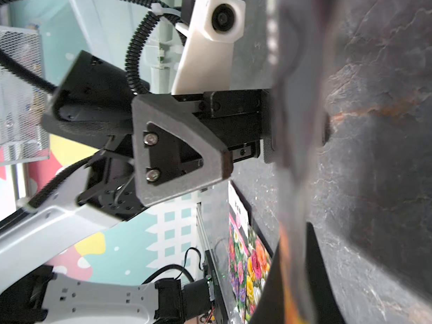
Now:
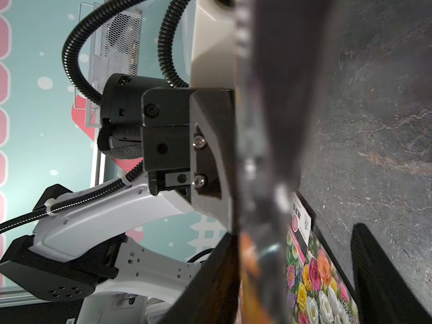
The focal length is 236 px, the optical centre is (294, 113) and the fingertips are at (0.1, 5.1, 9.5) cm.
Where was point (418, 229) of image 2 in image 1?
[316, 201]
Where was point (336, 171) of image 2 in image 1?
[260, 161]
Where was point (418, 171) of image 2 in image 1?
[311, 147]
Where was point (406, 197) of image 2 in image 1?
[307, 174]
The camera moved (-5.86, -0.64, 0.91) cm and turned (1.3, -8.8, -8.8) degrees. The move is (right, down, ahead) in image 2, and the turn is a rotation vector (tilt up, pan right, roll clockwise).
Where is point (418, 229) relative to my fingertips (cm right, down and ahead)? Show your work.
Match in image 1: (316, 201)
Lens distortion: small
With the camera's turn undone = (316, 201) rotated by (-1.3, 8.8, 8.8) degrees = (339, 214)
Parallax in x = 339 − 418 = -79 px
Pixels from centre = 339 − 294 = 45 px
Depth = (focal length × move right − pixels from centre × move ahead) ÷ parallax = (236 × (-5.86) − 45 × 0.91) ÷ (-79) = (-1382.96 − 40.95) ÷ (-79) = -1423.91 ÷ (-79) = 18.0 cm
Right of the camera ≈ 9.6 cm
Down from the camera ≈ 8.3 cm
Offset = (right, down, depth) − fingertips = (9.6, 8.3, 18.0) − (0.1, 5.1, 9.5) = (9.5, 3.2, 8.5) cm
Between the fingers? no
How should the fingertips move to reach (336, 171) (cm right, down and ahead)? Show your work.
Match in image 1: (260, 161)
Lens distortion: small
With the camera's turn undone = (260, 161) rotated by (-1.3, 8.8, 8.8) degrees = (289, 163)
Parallax in x = 289 − 336 = -47 px
Pixels from centre = 289 − 294 = -5 px
Depth = (focal length × move right − pixels from centre × move ahead) ÷ parallax = (236 × (-5.86) − (-5) × 0.91) ÷ (-47) = (-1382.96 − (-4.55)) ÷ (-47) = -1378.41 ÷ (-47) = 29.3 cm
Right of the camera ≈ 5.2 cm
Down from the camera ≈ 6.7 cm
Offset = (right, down, depth) − fingertips = (5.2, 6.7, 29.3) − (0.1, 5.1, 9.5) = (5.1, 1.6, 19.8) cm
Between the fingers? no
